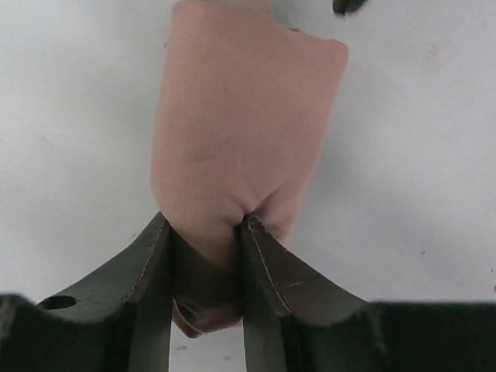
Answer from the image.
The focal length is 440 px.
end effector tip to the pale pink-beige cloth garment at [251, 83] distance (millimetres):
52
